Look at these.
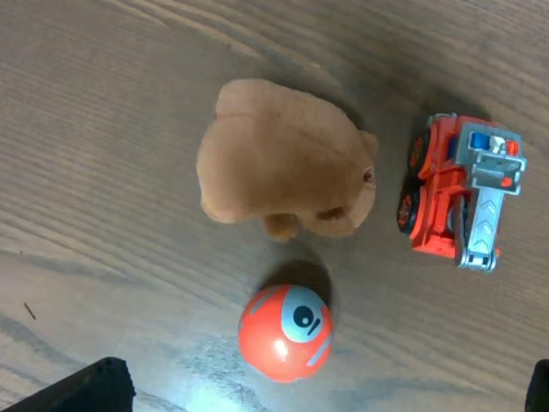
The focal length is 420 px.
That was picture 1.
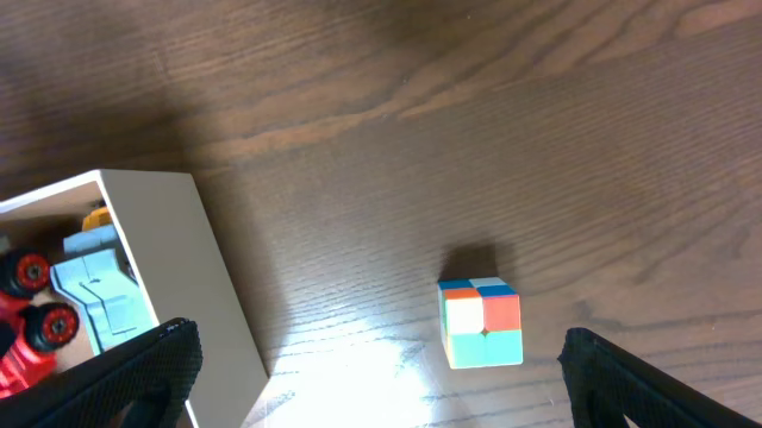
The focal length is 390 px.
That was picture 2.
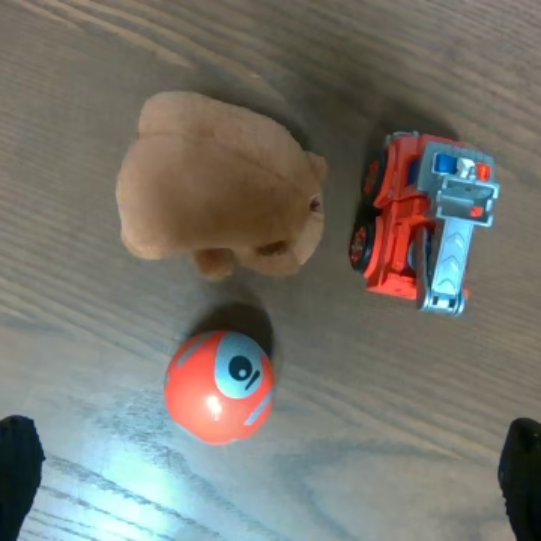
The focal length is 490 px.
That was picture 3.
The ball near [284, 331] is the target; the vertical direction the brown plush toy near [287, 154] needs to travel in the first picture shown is down.
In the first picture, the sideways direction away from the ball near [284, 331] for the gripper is right.
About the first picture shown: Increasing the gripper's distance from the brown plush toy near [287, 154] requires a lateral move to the right.
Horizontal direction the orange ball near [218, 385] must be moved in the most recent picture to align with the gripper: right.
